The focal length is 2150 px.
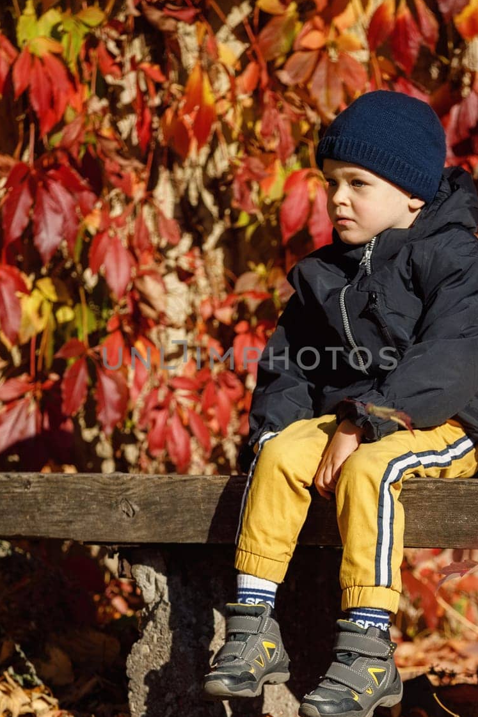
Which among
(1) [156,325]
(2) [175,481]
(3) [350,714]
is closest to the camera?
(3) [350,714]

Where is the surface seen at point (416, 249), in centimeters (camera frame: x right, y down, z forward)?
(40, -25, 491)

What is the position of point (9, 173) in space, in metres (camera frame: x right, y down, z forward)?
(-0.69, -0.55, 6.47)

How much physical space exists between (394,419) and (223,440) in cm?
309

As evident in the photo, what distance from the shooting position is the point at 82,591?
269 inches

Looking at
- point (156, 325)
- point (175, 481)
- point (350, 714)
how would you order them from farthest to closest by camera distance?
point (156, 325) > point (175, 481) > point (350, 714)

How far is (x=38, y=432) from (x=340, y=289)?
203 cm

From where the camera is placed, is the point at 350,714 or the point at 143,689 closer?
the point at 350,714

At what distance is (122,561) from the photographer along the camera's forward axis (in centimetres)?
524

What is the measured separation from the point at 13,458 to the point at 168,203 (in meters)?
1.07

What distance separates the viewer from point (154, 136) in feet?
24.1

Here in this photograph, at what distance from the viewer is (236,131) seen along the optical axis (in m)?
7.32

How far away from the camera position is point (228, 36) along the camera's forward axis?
293 inches

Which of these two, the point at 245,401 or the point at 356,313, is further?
the point at 245,401

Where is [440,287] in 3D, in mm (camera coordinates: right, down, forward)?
(450, -159, 4811)

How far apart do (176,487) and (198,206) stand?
2.75 meters

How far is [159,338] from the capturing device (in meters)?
7.40

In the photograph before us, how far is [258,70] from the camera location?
23.4 feet

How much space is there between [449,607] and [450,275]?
284 centimetres

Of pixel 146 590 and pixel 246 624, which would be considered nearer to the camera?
pixel 246 624

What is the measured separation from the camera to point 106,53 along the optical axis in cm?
704

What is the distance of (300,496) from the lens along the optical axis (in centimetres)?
450

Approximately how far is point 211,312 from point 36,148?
32.0 inches
